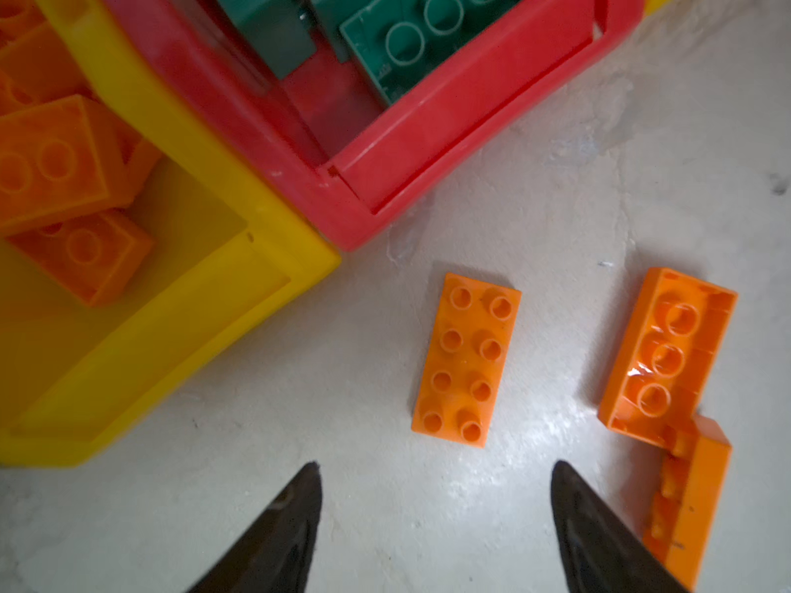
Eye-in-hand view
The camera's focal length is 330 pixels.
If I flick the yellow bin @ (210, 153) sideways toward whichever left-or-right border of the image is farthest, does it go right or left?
Right.

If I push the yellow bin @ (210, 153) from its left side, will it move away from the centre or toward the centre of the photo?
Toward the centre.

